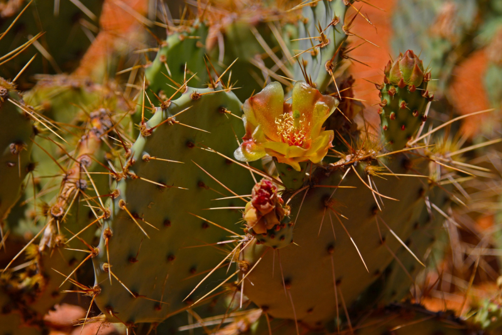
Jaw opening for the cactus fruit at pixel (403,99), in m? A rough figure will do. Leave out the unit.
0.03
Could a parallel gripper set to 0.009 metres close around the orange-tinged flower petal at pixel (266,109)? True or false?
false
From this photo, how wide is the green unopened bud, in m? A rough figure will do. Leave out the unit.
0.02
How far should the jaws open to grab the flower center, in m? A rough figure will do. Leave out the unit.
0.02
is the yellow cactus flower thinner than 0.04 metres across
True or false?
false
How long is the cactus fruit at pixel (403,99) in actual size, in m? A rough figure will do. Leave out the unit.
0.06
